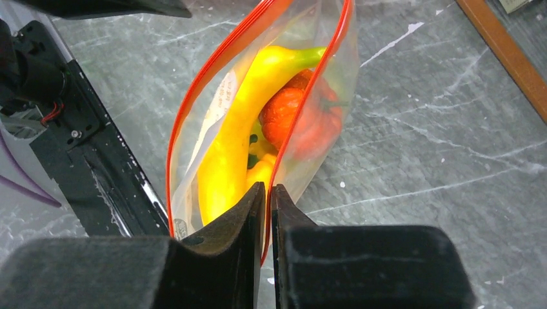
> Quick one: the surface at <235, 186> nearer the lens than the surface at <469, 82>? Return a boolean.
True
> Depth estimate for the surface at <71, 165>, please. In cm, please. A rough figure will do.
41 centimetres
> Under 60 centimetres from the camera, the surface at <73, 179>? Return a boolean.
True
> Tell me the distance between the camera and the surface at <535, 231>. In cm, please. A rough figure will do.
34 centimetres
> Checking: how far is the surface at <470, 28> from my camera right now in cm? A rough figure will do.
36 centimetres
